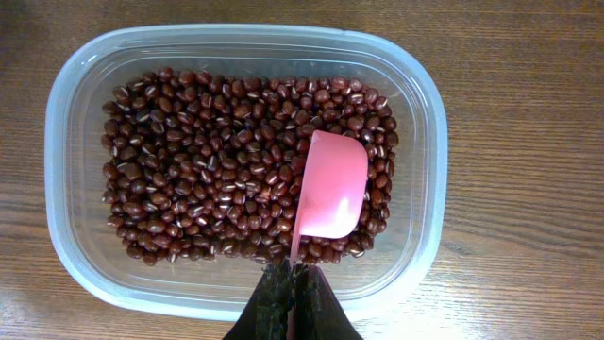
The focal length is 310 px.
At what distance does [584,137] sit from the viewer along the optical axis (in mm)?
189

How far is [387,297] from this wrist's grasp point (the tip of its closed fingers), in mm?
124

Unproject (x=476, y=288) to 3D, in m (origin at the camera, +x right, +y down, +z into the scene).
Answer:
(0.114, 0.076, 0.195)

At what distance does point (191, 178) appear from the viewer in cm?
14.7

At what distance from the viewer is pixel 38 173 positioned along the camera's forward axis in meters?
0.202

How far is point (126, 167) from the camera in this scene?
14.2 cm

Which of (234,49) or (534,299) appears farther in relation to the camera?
(534,299)

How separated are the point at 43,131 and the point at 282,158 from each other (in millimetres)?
174

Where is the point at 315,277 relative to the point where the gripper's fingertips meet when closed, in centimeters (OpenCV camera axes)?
(0.5, -0.6, -1.4)

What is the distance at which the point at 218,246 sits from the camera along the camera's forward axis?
0.152m

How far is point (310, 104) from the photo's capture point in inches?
5.74

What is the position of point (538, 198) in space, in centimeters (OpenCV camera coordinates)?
(15.1, 1.9, 19.1)

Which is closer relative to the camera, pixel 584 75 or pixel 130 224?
pixel 130 224

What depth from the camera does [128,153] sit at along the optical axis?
142 mm

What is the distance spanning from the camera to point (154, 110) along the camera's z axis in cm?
14.1

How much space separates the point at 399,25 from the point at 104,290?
0.689 feet

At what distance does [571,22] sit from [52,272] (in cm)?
37.0

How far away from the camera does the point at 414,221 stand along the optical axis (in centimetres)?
19.1

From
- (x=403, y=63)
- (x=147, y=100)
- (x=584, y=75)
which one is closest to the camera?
(x=403, y=63)

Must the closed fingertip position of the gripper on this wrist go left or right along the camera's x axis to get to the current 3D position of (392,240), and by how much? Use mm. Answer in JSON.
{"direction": "right", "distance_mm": 59}

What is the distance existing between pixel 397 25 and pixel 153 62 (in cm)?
14.4

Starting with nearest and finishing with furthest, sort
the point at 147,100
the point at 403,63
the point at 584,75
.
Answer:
the point at 403,63, the point at 147,100, the point at 584,75

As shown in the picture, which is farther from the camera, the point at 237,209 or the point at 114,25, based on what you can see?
the point at 114,25

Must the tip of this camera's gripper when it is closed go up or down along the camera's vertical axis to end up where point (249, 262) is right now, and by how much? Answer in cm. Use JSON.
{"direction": "down", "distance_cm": 2.5}

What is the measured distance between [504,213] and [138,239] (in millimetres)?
211

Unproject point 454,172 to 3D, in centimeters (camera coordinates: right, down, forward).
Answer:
(9.8, 0.2, 19.2)

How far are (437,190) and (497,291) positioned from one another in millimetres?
126
